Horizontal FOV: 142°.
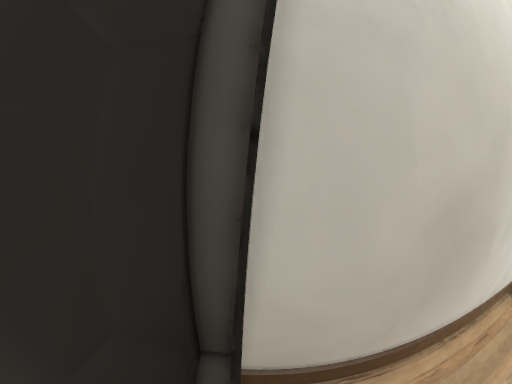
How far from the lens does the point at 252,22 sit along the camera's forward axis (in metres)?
0.258

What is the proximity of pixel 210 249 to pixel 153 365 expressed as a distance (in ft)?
0.791

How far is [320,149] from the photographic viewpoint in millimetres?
230

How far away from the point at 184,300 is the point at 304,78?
0.421m

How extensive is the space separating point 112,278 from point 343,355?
1.897 feet

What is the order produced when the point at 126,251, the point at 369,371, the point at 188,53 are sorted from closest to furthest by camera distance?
the point at 126,251, the point at 188,53, the point at 369,371

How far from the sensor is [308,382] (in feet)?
1.380

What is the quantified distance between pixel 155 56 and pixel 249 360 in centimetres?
58.3

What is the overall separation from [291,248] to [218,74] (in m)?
0.285

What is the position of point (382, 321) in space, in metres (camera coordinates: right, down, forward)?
(0.298, 0.305, 0.353)

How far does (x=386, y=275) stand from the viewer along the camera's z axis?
0.988 ft

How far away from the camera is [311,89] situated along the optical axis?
0.682 feet

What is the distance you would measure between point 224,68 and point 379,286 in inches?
18.40

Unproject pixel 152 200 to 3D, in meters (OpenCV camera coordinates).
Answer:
(-0.113, 0.009, 0.205)

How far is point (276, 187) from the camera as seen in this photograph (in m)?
0.243

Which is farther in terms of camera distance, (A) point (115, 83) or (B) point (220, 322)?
(B) point (220, 322)

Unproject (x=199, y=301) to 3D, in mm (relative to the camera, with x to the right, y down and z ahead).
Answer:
(-135, 262, 432)

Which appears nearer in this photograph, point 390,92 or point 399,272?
point 390,92

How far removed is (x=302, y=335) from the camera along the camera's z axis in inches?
13.54

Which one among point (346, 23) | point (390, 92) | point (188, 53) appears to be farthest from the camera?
point (188, 53)

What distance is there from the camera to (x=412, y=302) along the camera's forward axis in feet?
1.123

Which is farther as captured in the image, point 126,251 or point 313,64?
point 313,64

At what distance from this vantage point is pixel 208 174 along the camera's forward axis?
33.8 cm
